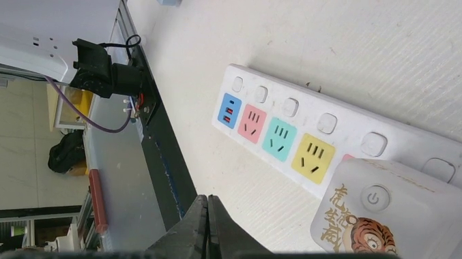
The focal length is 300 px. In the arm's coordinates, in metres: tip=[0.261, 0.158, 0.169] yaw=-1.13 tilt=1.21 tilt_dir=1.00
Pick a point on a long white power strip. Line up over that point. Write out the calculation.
Long white power strip: at (310, 109)
Spot straight below the gripper: (363, 192)
Offset right in the picture ≈ -0.029 m
Offset up in the picture ≈ 0.069 m
Picture right, in the arm's axes = (cos(yaw), sin(yaw)) = (cos(-1.13), sin(-1.13)) = (0.427, -0.904)
Picture up, in the arm's axes = (-sin(yaw), cos(yaw)) = (0.904, 0.427)
Move = offset right * picture right + offset up * picture up = -0.029 * (0.427, -0.904) + 0.069 * (0.904, 0.427) = (0.050, 0.056) m
Target = tip + move = (0.261, 0.158) + (0.050, 0.056) = (0.311, 0.214) m
Length of the move = sqrt(0.050^2 + 0.056^2) = 0.075 m
Lined up before the move (within 0.02 m)? 0.075 >= 0.02, so no
